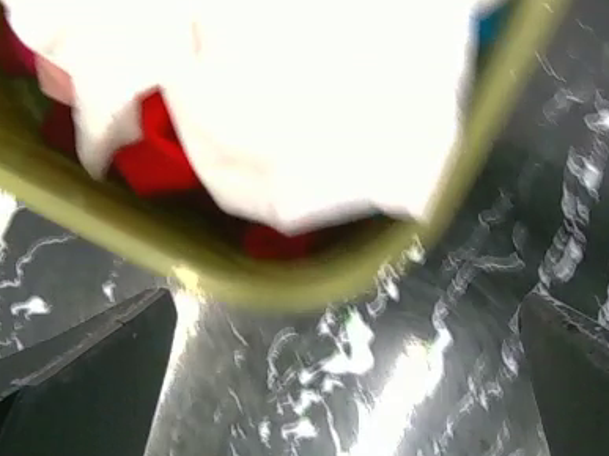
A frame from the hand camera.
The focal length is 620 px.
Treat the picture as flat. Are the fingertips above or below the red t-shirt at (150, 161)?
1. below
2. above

1. below

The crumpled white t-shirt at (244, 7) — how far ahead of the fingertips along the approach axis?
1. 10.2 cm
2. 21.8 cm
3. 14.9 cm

3. 14.9 cm

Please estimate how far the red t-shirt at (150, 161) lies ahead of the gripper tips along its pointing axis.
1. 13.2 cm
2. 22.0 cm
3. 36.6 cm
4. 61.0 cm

1. 13.2 cm

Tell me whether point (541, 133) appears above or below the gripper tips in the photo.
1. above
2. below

1. above

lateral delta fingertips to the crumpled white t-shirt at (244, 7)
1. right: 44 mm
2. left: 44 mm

2. left: 44 mm

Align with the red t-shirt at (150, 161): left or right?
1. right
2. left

2. left

